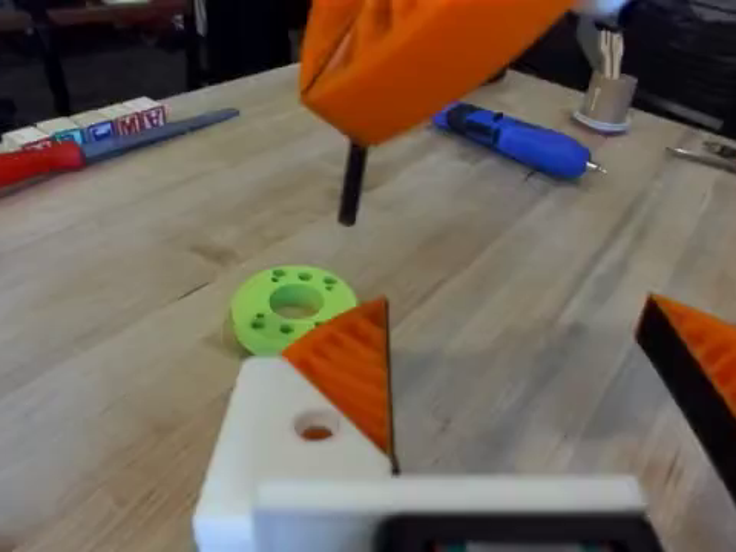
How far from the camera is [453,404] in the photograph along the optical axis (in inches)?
14.16

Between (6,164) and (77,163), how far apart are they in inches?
2.33

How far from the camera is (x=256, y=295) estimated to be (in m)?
0.399

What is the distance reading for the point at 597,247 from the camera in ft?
1.727

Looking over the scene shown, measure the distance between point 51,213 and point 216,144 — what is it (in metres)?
0.191

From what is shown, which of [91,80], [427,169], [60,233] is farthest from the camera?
[91,80]

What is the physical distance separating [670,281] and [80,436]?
475mm

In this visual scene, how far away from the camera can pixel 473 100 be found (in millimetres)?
809

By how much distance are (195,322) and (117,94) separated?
2.933m

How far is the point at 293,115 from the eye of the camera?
0.701m

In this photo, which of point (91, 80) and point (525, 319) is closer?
point (525, 319)

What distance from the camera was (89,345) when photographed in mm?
373

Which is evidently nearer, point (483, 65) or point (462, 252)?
point (483, 65)

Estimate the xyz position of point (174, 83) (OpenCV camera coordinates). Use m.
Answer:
(-1.056, -1.049, 3.102)

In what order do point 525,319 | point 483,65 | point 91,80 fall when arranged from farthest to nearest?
point 91,80
point 525,319
point 483,65

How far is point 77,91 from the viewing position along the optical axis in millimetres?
2883

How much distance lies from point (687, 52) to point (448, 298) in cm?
142.4

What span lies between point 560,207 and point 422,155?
0.169m

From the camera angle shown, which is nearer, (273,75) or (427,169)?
(427,169)

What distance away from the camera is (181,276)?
1.433 feet

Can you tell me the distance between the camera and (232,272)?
1.467ft

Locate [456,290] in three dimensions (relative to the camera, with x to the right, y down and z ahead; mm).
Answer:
(73, 12, 455)

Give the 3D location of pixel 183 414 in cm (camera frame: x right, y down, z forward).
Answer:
(-11.0, 8.3, 33.6)
